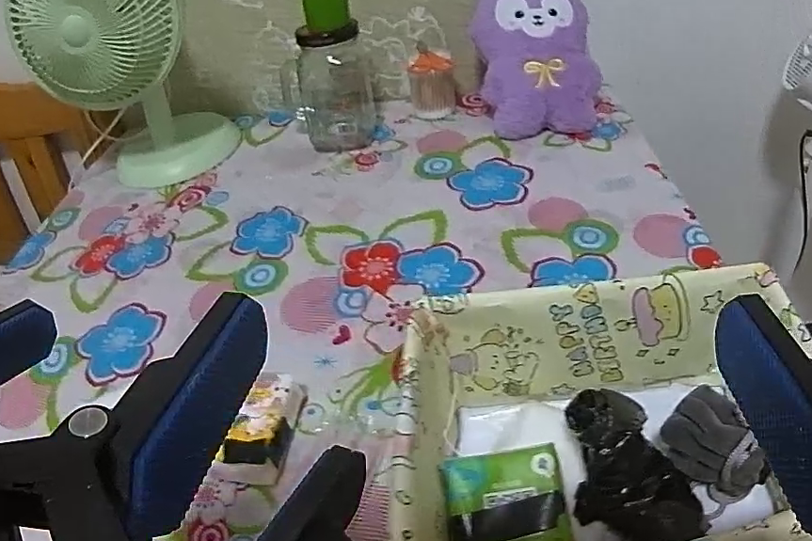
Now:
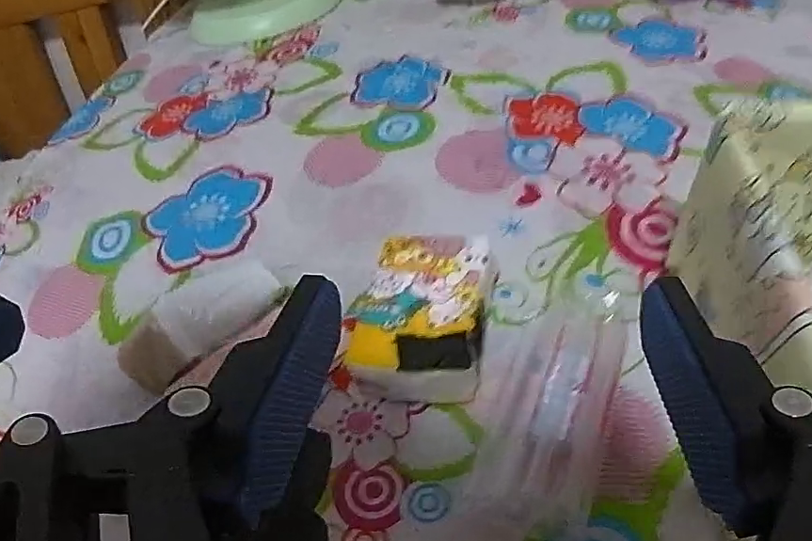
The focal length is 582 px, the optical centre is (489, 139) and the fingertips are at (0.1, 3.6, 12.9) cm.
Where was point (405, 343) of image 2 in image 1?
[229, 444]
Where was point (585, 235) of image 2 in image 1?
[375, 369]
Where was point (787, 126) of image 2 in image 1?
[468, 311]
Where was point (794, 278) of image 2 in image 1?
[402, 433]
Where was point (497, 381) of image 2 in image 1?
[293, 472]
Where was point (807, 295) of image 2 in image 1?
[406, 445]
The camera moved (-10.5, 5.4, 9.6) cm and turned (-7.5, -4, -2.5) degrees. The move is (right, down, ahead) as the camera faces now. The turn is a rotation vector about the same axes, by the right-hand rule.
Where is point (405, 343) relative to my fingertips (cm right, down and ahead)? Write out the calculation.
Match in image 1: (229, 444)
Lens distortion: too large to triangulate
Estimated depth ~ 21.3 cm
Right of the camera ~ -3.3 cm
Down from the camera ~ 7.9 cm
From the fingertips = (right, down, depth) - fingertips = (-3.3, 7.9, 21.3) - (0.1, 3.6, 12.9) = (-3.4, 4.3, 8.4) cm
Would closing now pinch that exact spot? no
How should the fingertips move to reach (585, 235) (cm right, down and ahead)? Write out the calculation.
Match in image 1: (375, 369)
Lens distortion: too large to triangulate
Estimated depth ~ 29.1 cm
Right of the camera = (x - centre x) * depth / focal length = (585 - 489) * 29.1 / 582 = 4.8 cm
Down from the camera = (y - centre y) * depth / focal length = (235 - 139) * 29.1 / 582 = 4.8 cm
From the fingertips = (right, down, depth) - fingertips = (4.8, 4.8, 29.1) - (0.1, 3.6, 12.9) = (4.7, 1.2, 16.2) cm
Would closing now pinch that exact spot? no
